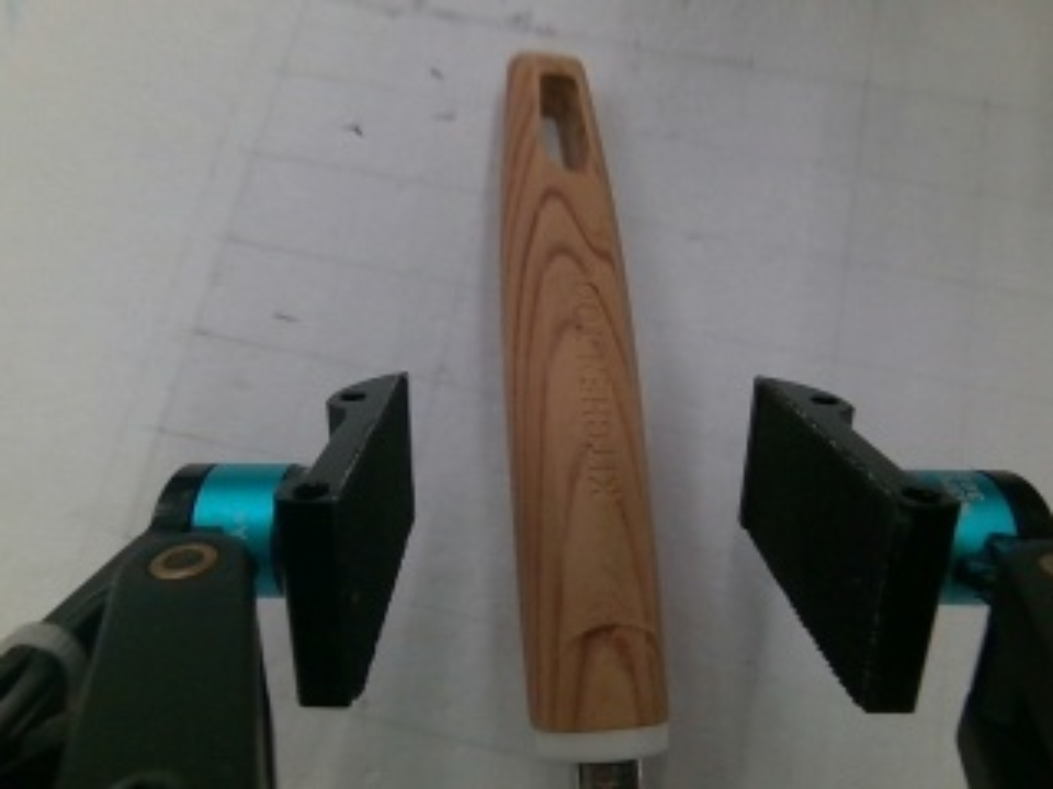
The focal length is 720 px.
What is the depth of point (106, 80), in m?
0.149
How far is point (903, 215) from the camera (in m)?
0.138
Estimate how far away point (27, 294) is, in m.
0.138
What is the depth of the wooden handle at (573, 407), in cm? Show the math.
Physical span ≈ 2.1 cm
Edge pixels: (508, 413), (639, 401)
Span in the image = √((639 − 508)² + (413 − 401)²) = 132 px
Distance from the camera = focal length × physical span / span in the image = 720 × 2.1 / 132 = 11.5 cm
